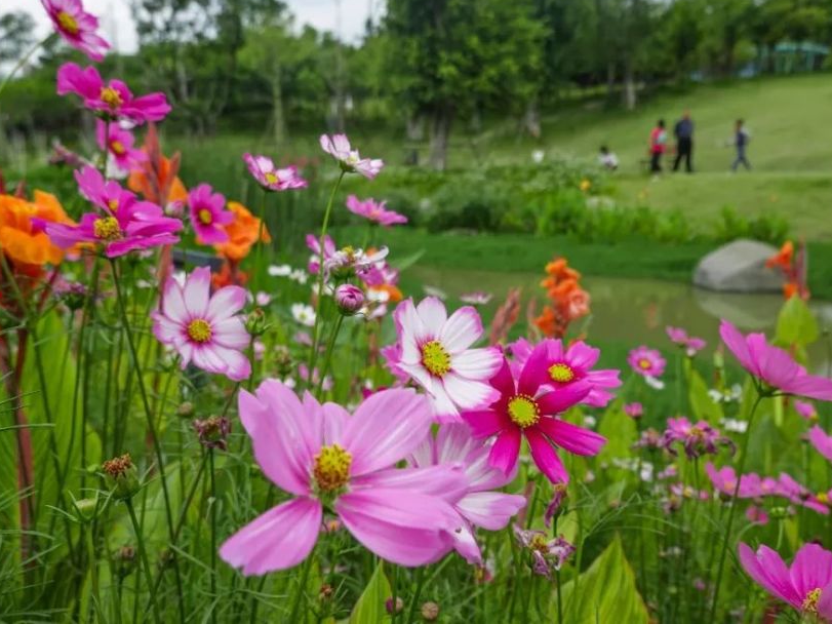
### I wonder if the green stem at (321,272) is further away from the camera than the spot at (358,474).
yes

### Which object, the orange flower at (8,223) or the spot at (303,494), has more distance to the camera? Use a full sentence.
Checking the orange flower at (8,223) against the spot at (303,494), the farther from the camera turns out to be the orange flower at (8,223).

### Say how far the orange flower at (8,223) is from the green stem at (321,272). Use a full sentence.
The distance separating the orange flower at (8,223) and the green stem at (321,272) is roughly 11.1 in.

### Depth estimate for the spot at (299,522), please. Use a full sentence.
From the look of it, the spot at (299,522) is 18.6 in from the camera.

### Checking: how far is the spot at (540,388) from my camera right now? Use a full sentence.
The estimated depth of the spot at (540,388) from the camera is 20.9 in.

